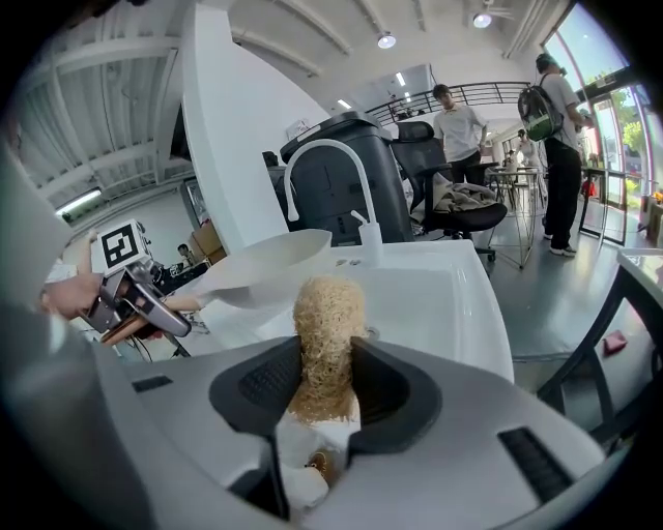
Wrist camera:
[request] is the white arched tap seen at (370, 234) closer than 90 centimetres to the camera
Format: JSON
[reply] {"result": true}
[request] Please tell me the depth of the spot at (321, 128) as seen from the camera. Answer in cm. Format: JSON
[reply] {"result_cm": 54.6}
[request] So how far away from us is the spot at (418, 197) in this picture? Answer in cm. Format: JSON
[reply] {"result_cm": 96.7}
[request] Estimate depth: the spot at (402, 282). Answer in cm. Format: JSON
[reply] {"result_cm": 33.3}
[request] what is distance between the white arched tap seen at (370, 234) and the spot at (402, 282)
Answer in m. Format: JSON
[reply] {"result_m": 0.146}
